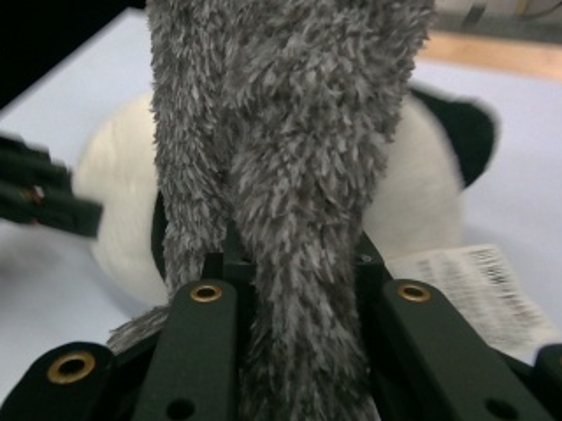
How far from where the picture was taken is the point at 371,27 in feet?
0.256

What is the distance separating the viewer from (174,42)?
0.314 ft

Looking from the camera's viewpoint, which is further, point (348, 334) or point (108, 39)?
point (108, 39)

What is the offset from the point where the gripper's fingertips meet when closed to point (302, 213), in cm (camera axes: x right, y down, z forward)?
(0.3, -0.6, -3.6)

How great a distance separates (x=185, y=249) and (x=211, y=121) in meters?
0.038

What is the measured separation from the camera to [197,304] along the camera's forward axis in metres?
0.069

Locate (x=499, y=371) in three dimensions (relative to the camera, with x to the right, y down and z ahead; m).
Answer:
(0.030, 0.022, 0.055)

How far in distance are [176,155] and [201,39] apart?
3.1cm

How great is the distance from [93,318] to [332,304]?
0.825 ft

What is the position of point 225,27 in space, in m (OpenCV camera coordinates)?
(-0.013, -0.043, 0.089)

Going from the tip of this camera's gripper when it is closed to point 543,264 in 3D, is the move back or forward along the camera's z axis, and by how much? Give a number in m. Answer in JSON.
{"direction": "forward", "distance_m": 0.116}

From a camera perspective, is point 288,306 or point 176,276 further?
point 176,276

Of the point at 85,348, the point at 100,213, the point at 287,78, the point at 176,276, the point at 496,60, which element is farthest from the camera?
the point at 496,60

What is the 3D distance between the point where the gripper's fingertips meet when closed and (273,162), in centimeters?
3.7

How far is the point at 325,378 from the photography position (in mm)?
74

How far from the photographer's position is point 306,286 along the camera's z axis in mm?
75

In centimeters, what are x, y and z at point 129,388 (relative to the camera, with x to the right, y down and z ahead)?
(-2.6, 3.0, 6.3)

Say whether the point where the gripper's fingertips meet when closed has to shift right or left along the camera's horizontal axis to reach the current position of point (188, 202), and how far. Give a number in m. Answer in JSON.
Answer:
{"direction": "left", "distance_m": 0.027}

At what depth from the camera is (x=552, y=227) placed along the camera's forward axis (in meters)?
0.241

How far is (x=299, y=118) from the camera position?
0.257 feet

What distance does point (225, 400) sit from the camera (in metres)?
0.048

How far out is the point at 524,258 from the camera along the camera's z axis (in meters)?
0.233

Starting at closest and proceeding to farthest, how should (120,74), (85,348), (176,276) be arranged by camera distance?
(85,348), (176,276), (120,74)

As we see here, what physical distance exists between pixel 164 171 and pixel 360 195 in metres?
0.060

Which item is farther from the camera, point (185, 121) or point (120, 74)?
point (120, 74)

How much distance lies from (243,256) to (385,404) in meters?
0.039

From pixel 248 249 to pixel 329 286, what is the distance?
0.063 feet
